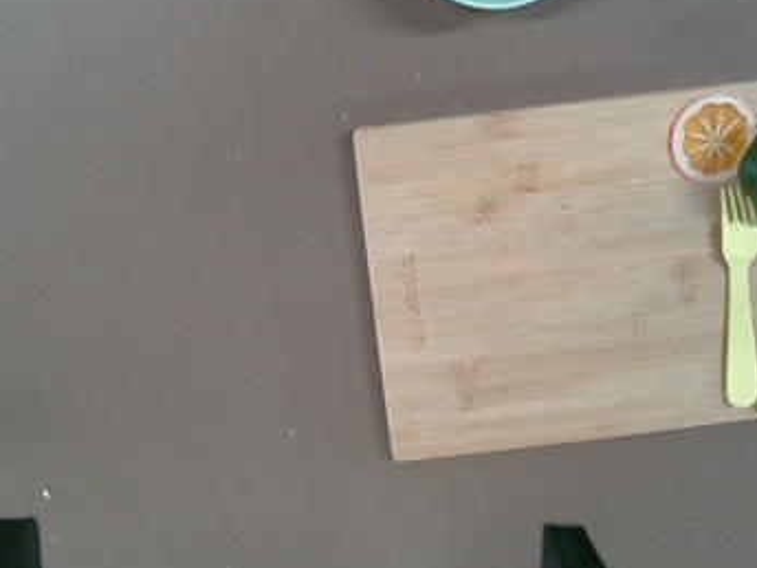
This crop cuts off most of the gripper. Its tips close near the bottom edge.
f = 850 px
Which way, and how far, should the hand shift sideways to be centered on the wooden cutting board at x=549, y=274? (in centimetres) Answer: About 14.6 centimetres to the right.
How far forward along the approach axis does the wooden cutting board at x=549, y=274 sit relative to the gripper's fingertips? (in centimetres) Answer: Roughly 41.6 centimetres ahead of the tips.
